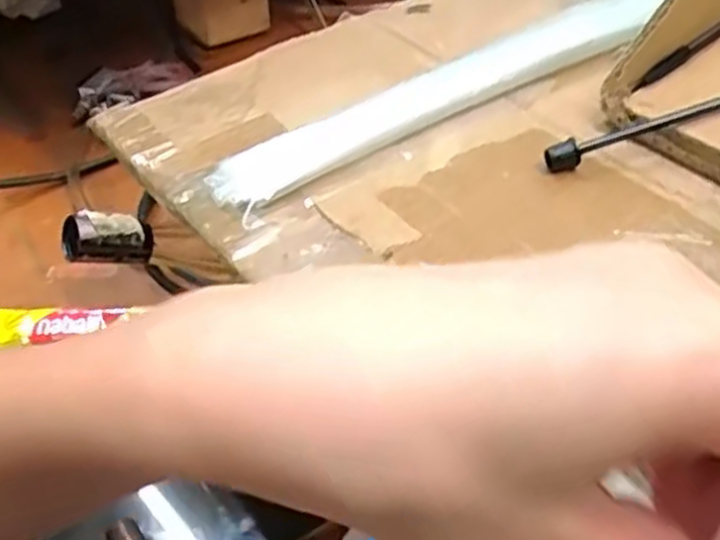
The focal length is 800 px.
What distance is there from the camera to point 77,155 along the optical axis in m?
0.564

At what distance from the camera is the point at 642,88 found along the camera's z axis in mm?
348

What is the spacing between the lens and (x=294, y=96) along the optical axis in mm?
380

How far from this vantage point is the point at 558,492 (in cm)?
13.2

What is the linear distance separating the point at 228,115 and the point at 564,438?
27.6 cm

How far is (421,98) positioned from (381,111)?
0.063ft

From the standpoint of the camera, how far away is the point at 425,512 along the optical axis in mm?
127

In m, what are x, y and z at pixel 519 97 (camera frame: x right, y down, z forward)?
(0.069, -0.075, 0.363)

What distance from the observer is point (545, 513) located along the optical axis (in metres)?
0.133

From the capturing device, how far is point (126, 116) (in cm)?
36.8

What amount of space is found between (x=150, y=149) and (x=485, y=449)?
26.2cm

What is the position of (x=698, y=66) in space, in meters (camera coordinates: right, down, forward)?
(0.141, -0.084, 0.351)

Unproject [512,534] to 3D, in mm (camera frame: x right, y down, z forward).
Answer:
(26, 45, 133)

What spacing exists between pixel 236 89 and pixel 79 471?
0.271 metres

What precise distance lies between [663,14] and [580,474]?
268 millimetres

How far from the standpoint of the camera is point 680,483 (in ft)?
0.572

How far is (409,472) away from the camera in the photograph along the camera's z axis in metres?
0.124
